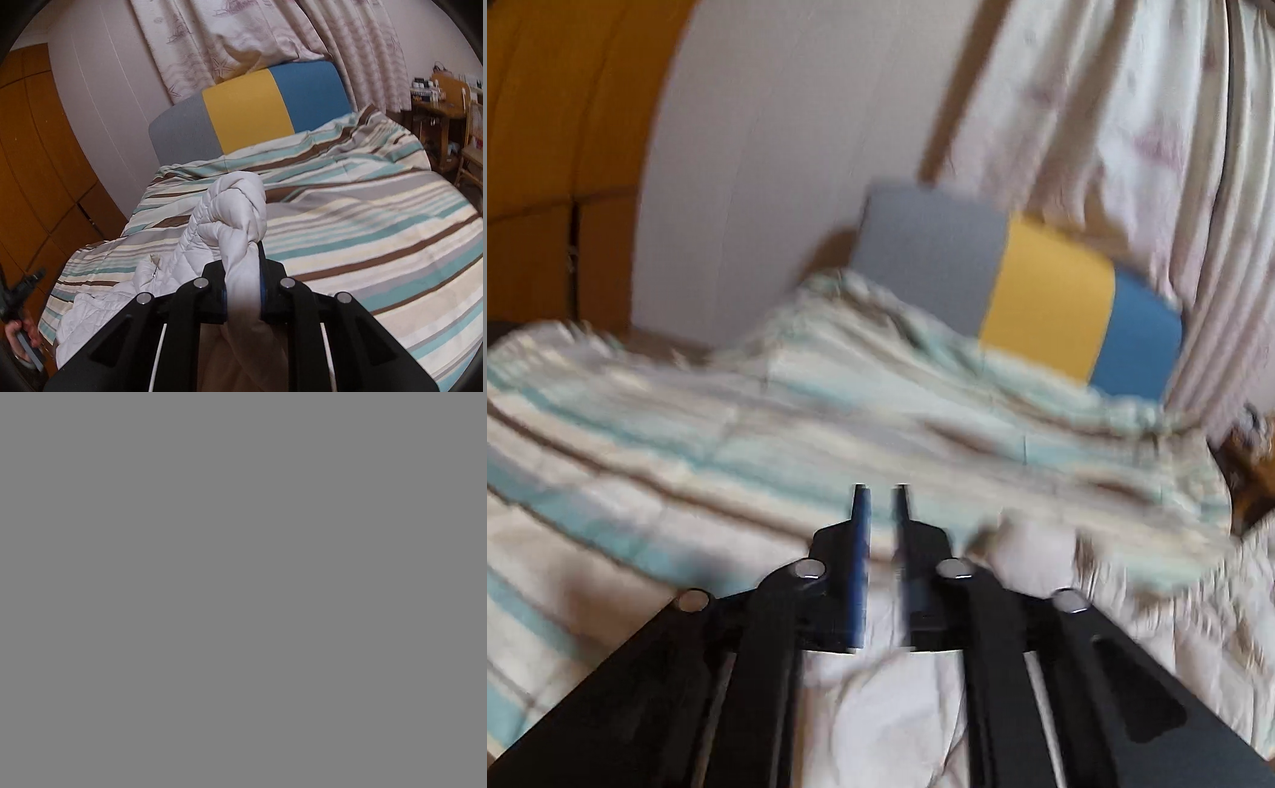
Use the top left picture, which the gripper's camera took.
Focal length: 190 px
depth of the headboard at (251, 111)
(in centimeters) 83.5cm from the camera.
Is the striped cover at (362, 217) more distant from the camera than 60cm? nope
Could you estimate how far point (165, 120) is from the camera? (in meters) I'd estimate 0.898m.
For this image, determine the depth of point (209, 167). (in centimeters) Roughly 88.9cm from the viewpoint.
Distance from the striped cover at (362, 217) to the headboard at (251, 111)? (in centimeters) Just about 74.0cm.
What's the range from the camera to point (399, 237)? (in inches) It's about 9.1in away.
